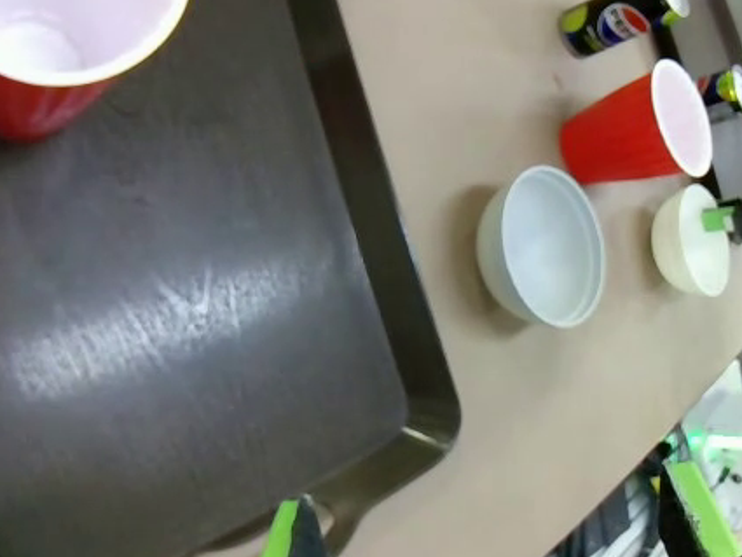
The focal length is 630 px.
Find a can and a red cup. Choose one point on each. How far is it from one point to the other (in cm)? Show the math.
Can: pixel (648, 0), depth: about 50.9 cm
Red cup: pixel (648, 128), depth: about 44.9 cm
Offset in the image plane: about 13.2 cm
Depth offset = 50.9 - 44.9 = 6.0 cm
Distance = sqrt(offset in the image plane^2 + depth offset^2) = sqrt(13.2^2 + 6.0^2) = 14.5 cm
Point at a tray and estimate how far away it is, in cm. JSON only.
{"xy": [171, 323], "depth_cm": 29.7}
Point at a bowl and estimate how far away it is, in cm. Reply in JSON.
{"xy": [540, 241], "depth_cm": 47.4}
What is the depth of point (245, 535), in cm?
30.2
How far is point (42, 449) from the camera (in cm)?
23.6
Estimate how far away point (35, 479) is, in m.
0.230
